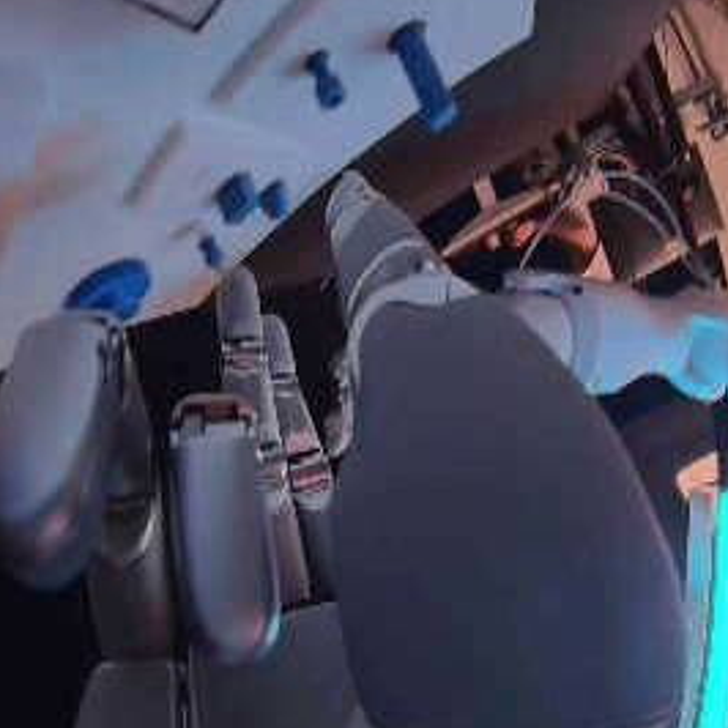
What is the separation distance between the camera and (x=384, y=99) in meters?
0.215

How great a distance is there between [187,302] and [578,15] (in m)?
0.421

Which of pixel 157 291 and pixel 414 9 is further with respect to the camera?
pixel 157 291

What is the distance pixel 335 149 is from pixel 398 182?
173 millimetres

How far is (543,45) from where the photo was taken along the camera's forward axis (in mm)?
238

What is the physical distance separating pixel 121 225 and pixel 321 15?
13.9 centimetres

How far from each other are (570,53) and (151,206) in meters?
0.364

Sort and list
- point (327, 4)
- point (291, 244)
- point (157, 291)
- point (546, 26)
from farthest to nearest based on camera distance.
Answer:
point (291, 244)
point (157, 291)
point (546, 26)
point (327, 4)

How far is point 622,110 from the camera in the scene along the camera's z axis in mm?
491

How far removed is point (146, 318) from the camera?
0.329 m

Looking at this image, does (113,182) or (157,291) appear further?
(157,291)

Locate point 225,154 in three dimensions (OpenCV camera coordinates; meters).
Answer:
(-0.074, -0.090, 0.178)

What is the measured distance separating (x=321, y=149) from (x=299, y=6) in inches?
4.68

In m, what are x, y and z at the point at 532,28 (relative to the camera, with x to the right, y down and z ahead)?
(0.119, -0.195, 0.208)

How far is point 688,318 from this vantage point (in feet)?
1.249

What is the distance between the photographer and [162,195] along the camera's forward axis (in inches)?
7.03

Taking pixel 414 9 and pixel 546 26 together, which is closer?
pixel 414 9

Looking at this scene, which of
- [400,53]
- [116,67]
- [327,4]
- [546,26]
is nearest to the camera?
[116,67]

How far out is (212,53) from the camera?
0.118m

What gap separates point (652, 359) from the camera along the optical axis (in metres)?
0.390

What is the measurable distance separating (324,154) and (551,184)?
1.476 m

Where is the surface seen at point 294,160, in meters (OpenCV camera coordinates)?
(-0.046, -0.108, 0.227)

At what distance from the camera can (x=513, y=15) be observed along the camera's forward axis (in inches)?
7.22
